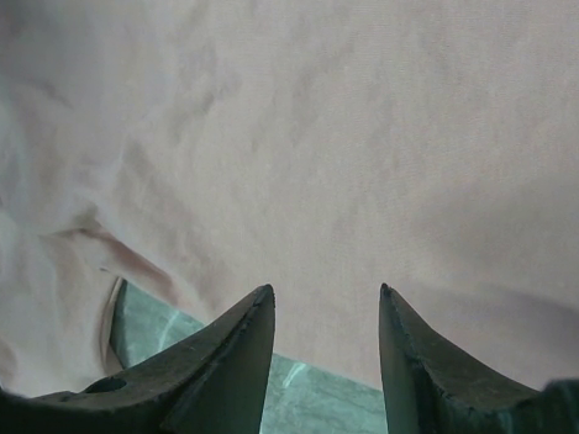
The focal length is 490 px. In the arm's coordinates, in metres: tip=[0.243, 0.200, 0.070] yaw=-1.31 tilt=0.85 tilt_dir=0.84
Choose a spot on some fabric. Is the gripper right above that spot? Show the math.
Fabric: at (482, 130)
Spot straight below the gripper: (408, 260)
Offset right in the image ~ 0.028 m
Offset up in the image ~ 0.051 m
Image right, in the arm's axes = (cos(yaw), sin(yaw)) = (cos(-1.31), sin(-1.31)) = (0.258, -0.966)
Image up, in the arm's axes = (-sin(yaw), cos(yaw)) = (0.966, 0.258)
Move = offset right * image right + offset up * image up = 0.028 * (0.258, -0.966) + 0.051 * (0.966, 0.258) = (0.056, -0.014) m
Goal = tip + move = (0.243, 0.200) + (0.056, -0.014) = (0.299, 0.186) m
Distance to move = sqrt(0.056**2 + (-0.014)**2) = 0.058 m
Lined up (within 0.02 m)? 0.058 >= 0.02, so no
